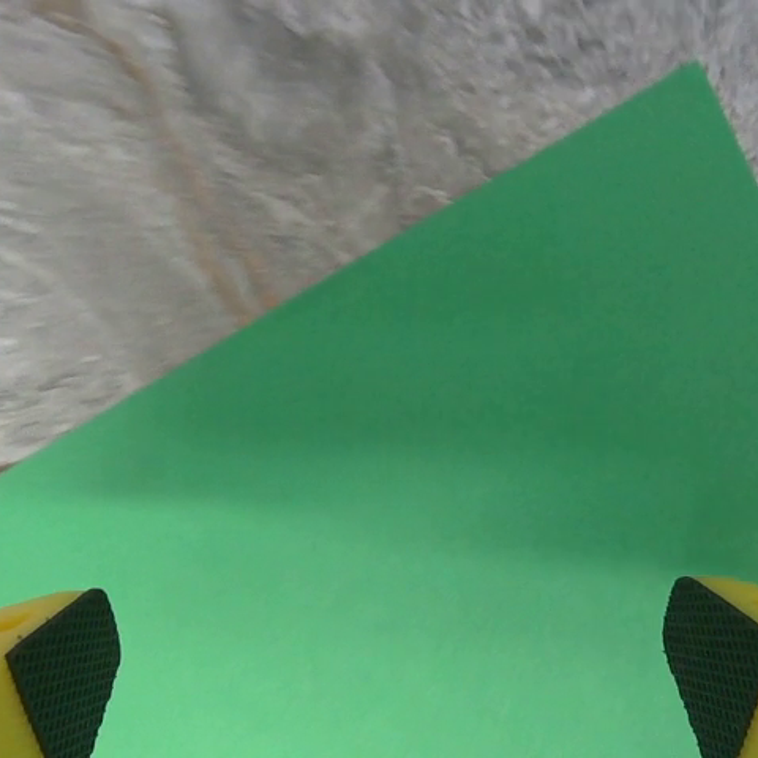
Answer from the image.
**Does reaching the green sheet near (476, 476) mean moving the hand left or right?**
right

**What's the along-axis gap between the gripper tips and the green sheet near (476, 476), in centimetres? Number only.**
2.1

